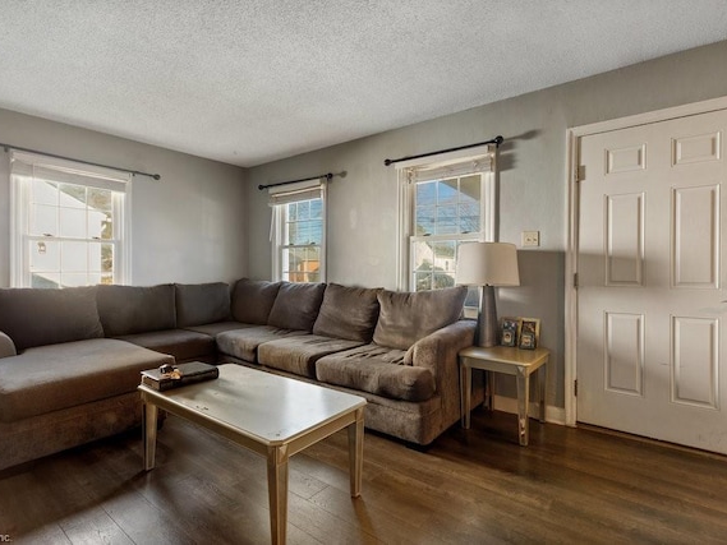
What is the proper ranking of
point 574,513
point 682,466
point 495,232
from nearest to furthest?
point 574,513, point 682,466, point 495,232

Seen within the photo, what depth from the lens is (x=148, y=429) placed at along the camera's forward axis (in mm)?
1994

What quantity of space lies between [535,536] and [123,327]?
139 inches

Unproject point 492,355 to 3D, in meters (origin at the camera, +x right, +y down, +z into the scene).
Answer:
(0.85, 0.54, 2.43)

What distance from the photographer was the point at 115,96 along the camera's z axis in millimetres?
2844

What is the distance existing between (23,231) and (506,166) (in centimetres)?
401

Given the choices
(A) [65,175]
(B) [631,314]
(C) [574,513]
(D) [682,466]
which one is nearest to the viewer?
(C) [574,513]

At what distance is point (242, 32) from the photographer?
6.77 ft

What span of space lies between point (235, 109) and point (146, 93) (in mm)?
625

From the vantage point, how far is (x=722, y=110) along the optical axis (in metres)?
2.09

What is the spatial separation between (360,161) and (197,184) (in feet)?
6.57

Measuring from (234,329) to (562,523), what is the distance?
3058 millimetres

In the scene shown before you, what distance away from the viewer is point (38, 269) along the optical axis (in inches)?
131

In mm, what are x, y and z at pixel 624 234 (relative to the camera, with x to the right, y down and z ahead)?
(1693, -249, 2391)

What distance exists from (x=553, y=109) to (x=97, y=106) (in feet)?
11.5

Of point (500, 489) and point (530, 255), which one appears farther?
point (530, 255)

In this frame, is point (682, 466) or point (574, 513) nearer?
point (574, 513)

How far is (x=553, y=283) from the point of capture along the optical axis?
2.64 meters

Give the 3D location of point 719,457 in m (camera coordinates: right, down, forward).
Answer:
(2.03, 1.05, 2.08)

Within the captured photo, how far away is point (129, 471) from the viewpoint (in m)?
1.99

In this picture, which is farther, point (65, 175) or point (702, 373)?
point (65, 175)

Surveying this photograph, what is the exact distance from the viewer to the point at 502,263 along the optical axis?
2.52 m

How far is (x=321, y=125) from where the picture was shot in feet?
11.2
